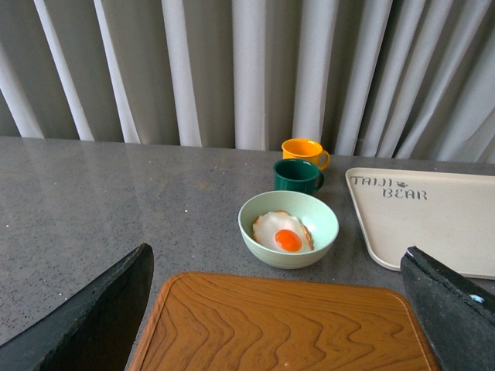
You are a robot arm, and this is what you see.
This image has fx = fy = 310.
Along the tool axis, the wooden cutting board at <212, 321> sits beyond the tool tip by 13 centimeters.
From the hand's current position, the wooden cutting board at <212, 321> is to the left.
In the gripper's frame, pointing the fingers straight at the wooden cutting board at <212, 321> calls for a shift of 4 centimeters left and 21 centimeters down.
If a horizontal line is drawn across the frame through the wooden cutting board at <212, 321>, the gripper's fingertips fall above it.
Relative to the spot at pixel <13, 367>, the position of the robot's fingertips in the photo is higher.
